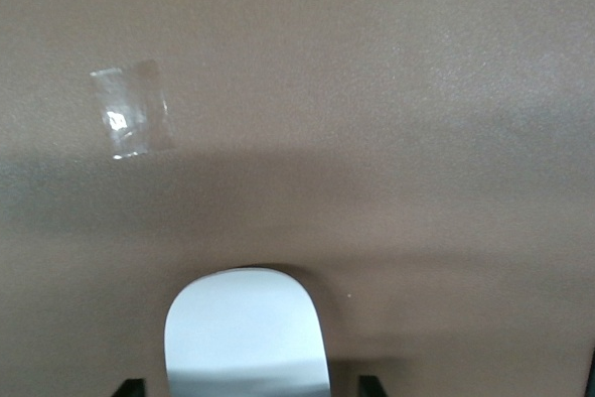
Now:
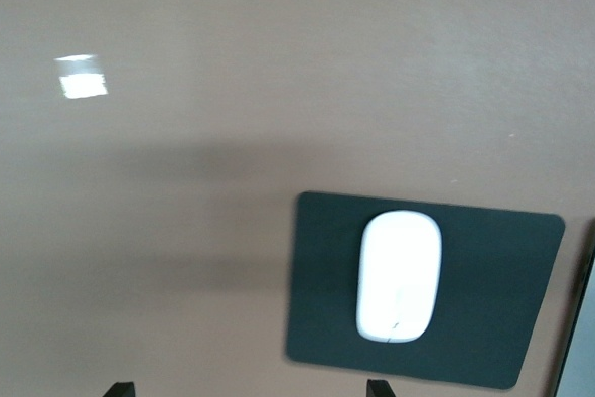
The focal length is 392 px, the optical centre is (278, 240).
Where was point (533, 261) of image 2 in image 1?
out of view
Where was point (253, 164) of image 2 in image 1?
[515, 281]
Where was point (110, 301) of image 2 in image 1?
out of view
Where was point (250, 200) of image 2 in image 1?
[501, 349]
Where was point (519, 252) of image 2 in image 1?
out of view
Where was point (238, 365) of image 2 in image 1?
out of view
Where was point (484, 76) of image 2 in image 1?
out of view
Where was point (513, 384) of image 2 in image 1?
out of view
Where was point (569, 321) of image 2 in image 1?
out of view
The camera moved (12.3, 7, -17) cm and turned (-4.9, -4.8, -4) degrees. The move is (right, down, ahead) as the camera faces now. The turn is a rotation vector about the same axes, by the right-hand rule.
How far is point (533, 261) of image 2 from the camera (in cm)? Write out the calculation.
Same point in image 1: out of view, so can't triangulate
Estimated depth ≈ 30.9 cm
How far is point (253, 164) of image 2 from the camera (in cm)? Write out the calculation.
Same point in image 1: (515, 281)
Lens distortion: small
With the camera's turn undone = (515, 281) rotated by (4.9, 4.8, 4) degrees = (558, 267)
Parallax in x = 558 - 253 = 305 px
Pixels from centre = 558 - 278 = 280 px
Depth = (focal length · move right - pixels from centre · move ahead) / parallax = (392 · 12.3 - 280 · (-17)) / 305 = (4821.6 - (-4760)) / 305 = 9581.6 / 305 = 31.4 cm
